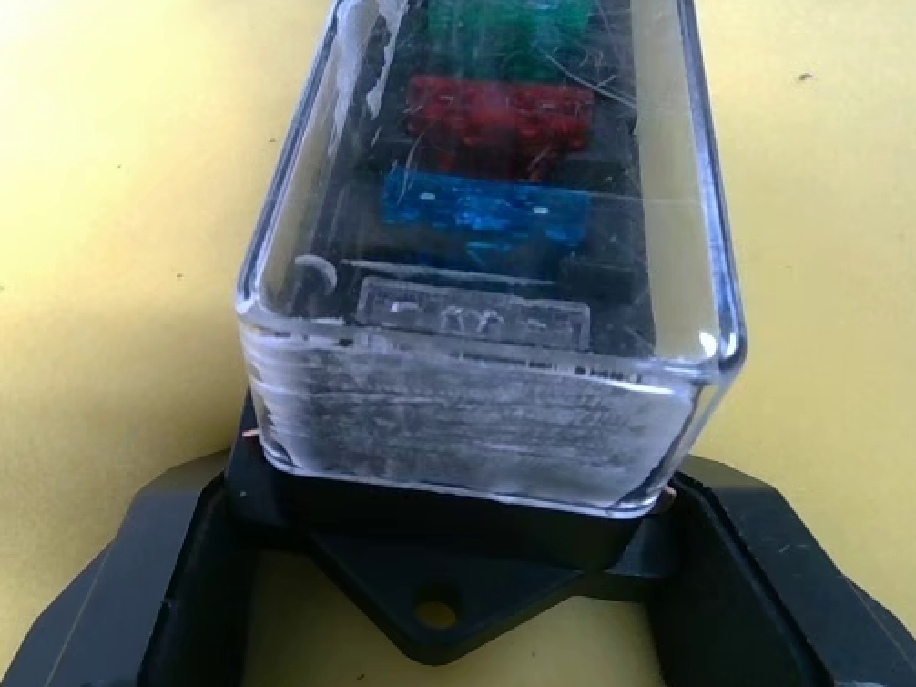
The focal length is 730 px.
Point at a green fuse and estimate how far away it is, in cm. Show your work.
Location: (496, 30)
Opposite edges: (428, 28), (584, 31)
Apparent size = sqrt((584 - 428)^2 + (31 - 28)^2) = 156 px
Physical size: about 1.9 cm
Distance from the camera = focal length * physical size / apparent size = 730 * 1.9 / 156 = 8.9 cm
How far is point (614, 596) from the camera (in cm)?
8.2
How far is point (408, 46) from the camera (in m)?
0.087
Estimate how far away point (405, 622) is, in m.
0.073
